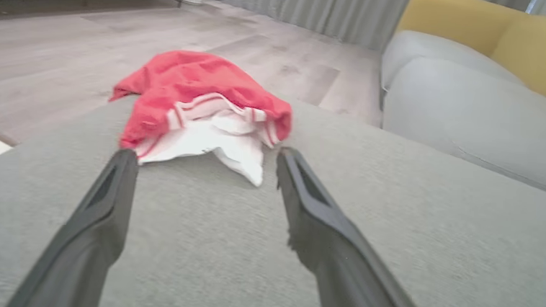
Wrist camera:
- pixel 360,47 camera range: 367 cm.
- larger camera distance pixel 292,135 or pixel 252,118: Pixel 292,135.
- depth to pixel 139,295: 20 cm.
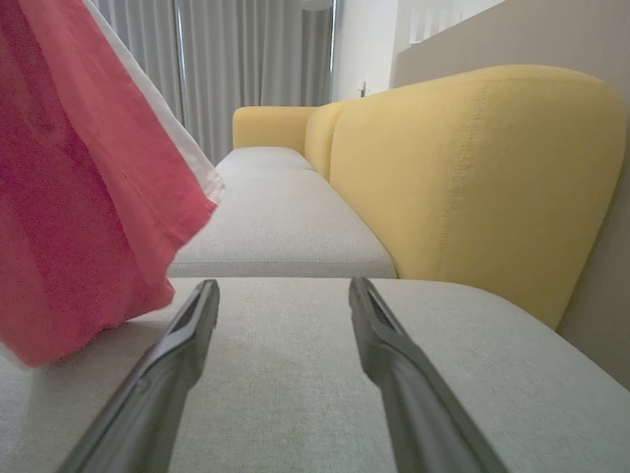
- pixel 424,170 camera range: 62 cm.
- larger camera distance pixel 602,241 or pixel 405,59: Pixel 405,59.
- depth to pixel 287,203: 90 cm.
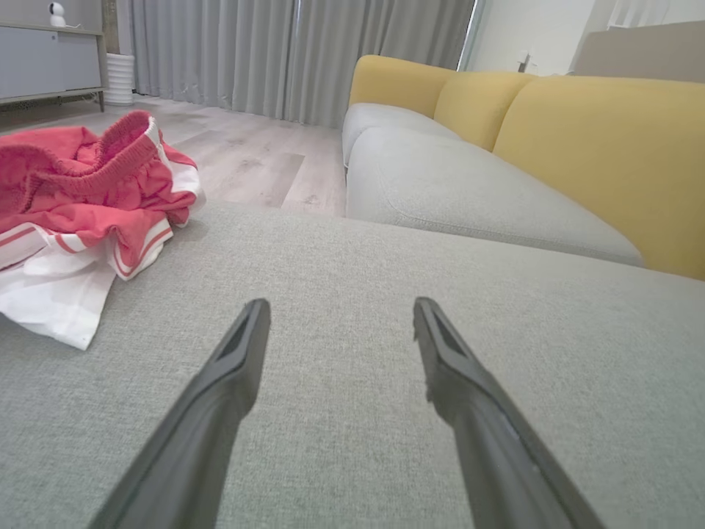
- pixel 353,297 camera range: 29 cm.
- larger camera distance pixel 574,21 or pixel 634,38: Pixel 574,21.
- depth to pixel 273,65: 337 cm.
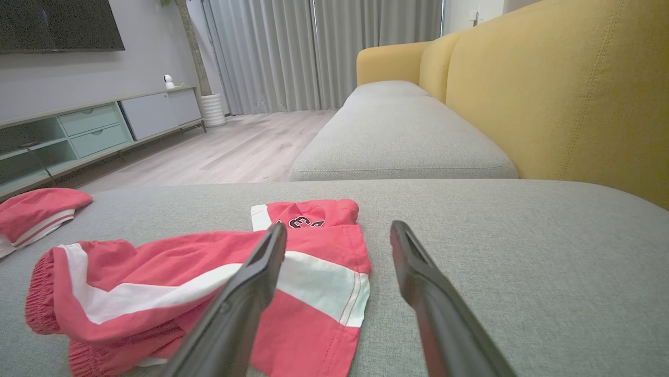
- pixel 511,273 camera range: 22 cm.
- larger camera distance pixel 146,275 or pixel 195,104: Pixel 195,104.
- depth to pixel 518,118: 61 cm.
